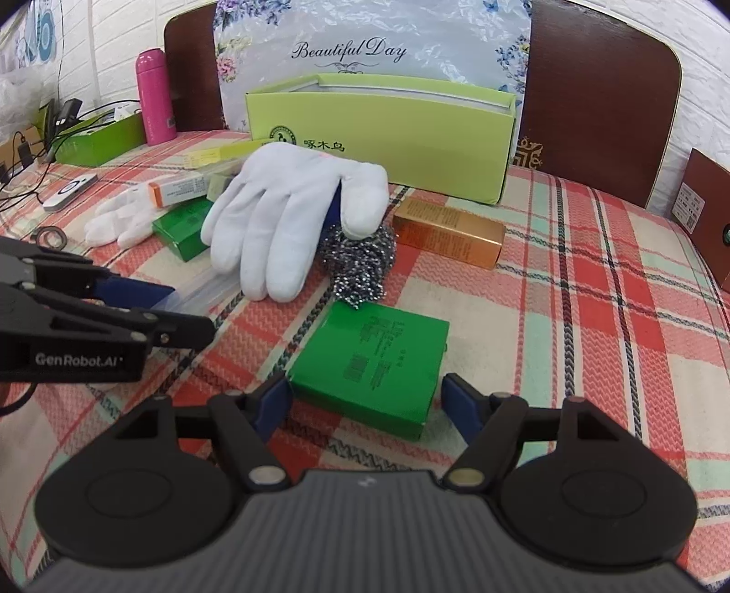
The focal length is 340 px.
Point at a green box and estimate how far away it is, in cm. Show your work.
Pixel: (369, 361)
Edges: (307, 341), (439, 384)
Span in the image = sqrt((439 - 307)^2 + (384 - 341)^2) = 139 px
Real span ≈ 5.8 cm
Depth = focal length * real span / span in the image = 340 * 5.8 / 139 = 14.2 cm
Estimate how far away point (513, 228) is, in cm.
27.3
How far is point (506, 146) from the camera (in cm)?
25.0
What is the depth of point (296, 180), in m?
0.196
